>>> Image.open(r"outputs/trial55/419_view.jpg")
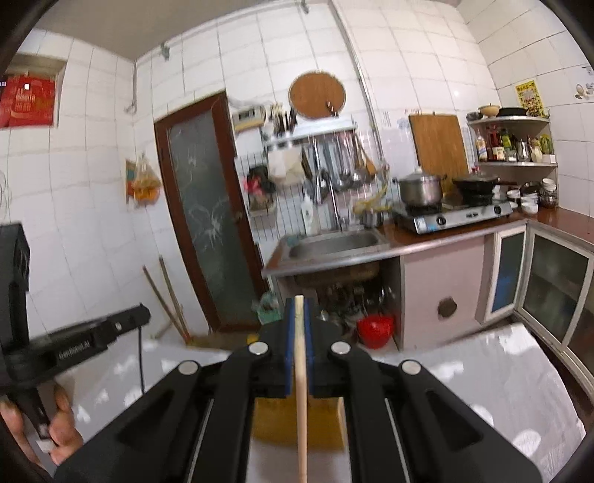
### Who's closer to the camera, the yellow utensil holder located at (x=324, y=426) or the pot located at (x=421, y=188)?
The yellow utensil holder.

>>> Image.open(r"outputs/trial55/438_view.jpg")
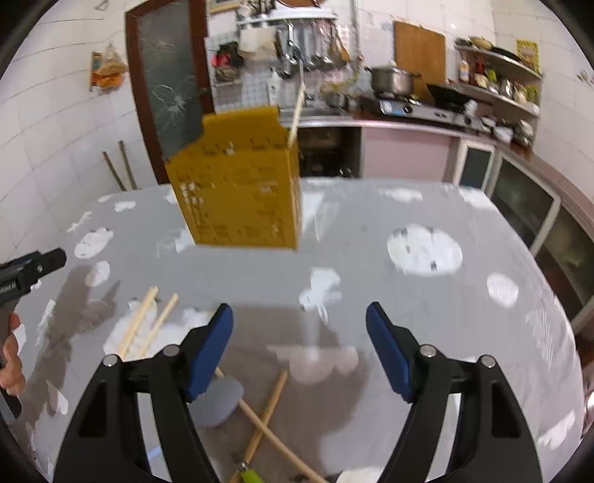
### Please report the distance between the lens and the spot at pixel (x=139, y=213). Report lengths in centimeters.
About 39.4 cm.

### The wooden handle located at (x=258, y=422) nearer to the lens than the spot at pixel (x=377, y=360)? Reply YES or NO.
YES.

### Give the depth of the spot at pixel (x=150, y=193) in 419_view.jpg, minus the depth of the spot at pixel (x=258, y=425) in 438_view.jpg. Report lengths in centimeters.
134.2 cm.

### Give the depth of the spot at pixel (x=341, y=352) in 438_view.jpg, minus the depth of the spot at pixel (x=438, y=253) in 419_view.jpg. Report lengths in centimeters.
-77.7 cm.

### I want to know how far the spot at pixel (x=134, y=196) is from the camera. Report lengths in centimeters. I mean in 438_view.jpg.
About 45.9 cm.

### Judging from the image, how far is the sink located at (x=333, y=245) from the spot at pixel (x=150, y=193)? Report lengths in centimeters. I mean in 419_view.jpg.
About 141.5 cm.

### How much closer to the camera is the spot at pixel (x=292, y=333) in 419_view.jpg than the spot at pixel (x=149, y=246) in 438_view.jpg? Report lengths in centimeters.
22.3 cm.

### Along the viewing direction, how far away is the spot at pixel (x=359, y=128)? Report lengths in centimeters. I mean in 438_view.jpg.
About 92.4 cm.

